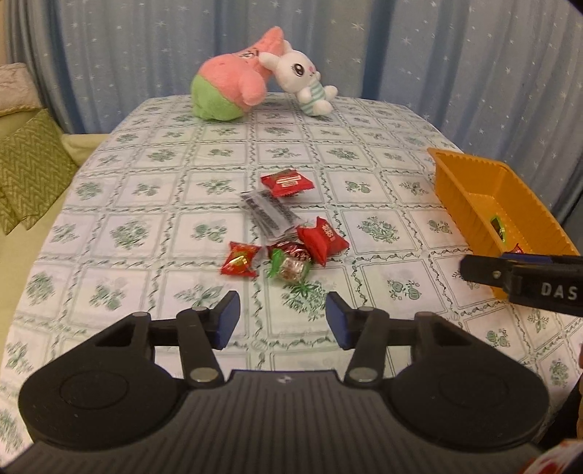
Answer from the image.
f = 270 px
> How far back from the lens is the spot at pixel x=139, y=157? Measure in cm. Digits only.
40.3
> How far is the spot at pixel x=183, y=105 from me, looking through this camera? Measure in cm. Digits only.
59.5
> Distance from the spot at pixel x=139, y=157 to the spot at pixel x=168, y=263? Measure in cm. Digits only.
24.3
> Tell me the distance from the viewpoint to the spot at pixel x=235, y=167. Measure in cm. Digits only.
39.5
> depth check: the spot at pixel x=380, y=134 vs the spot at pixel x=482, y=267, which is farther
spot at pixel x=380, y=134
